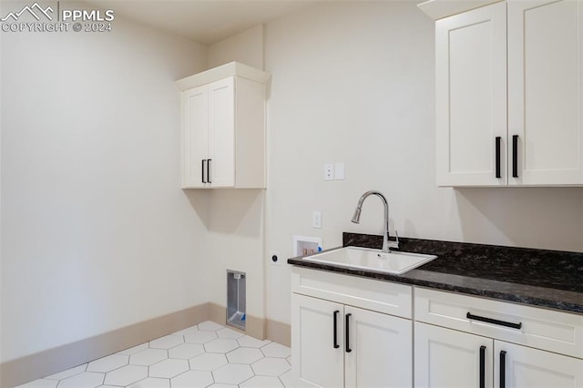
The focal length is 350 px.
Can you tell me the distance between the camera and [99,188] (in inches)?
103

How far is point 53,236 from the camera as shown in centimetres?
238

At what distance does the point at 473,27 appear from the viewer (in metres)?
1.62

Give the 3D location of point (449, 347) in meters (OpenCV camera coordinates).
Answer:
(0.66, 0.64, 1.45)

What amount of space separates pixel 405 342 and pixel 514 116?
3.64ft

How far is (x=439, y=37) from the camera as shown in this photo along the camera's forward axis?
1.72 meters

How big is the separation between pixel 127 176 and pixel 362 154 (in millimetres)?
1826

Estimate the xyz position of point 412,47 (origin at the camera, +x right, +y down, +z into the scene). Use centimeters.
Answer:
(73, -88, 211)

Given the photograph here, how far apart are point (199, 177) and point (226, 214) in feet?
1.47

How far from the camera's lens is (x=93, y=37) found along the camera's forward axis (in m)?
2.56

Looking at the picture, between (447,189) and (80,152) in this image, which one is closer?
(447,189)

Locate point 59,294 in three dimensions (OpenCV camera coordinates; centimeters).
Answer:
(-159, 69, 240)

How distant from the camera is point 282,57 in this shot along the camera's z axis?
9.09 ft

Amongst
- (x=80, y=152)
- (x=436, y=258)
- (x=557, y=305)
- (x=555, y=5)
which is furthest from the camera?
(x=80, y=152)

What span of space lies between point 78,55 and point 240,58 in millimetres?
1219

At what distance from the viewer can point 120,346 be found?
8.86 feet

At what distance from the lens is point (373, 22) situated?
7.44ft

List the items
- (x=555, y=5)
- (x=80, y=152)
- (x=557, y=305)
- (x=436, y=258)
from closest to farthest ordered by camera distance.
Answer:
1. (x=557, y=305)
2. (x=555, y=5)
3. (x=436, y=258)
4. (x=80, y=152)

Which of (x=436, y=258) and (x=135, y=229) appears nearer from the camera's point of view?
(x=436, y=258)

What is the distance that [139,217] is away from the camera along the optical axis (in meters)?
2.84

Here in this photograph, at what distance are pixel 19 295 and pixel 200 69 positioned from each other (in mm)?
2287

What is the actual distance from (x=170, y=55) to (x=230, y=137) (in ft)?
3.46

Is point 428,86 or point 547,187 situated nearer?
point 547,187
